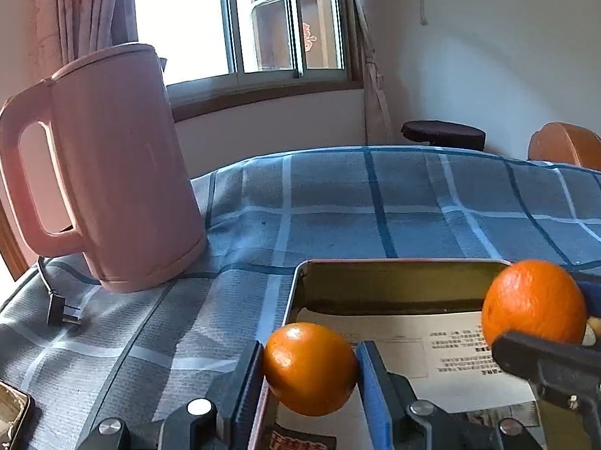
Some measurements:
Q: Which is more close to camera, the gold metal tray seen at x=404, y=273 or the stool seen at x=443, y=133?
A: The gold metal tray.
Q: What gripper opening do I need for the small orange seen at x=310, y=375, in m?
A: 0.035 m wide.
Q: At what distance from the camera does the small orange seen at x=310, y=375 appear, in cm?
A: About 10.0 cm.
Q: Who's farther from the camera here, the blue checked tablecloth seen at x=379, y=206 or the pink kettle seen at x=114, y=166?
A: The blue checked tablecloth is the more distant one.
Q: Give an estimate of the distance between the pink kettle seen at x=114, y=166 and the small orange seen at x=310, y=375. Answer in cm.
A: Close to 24.0 cm.
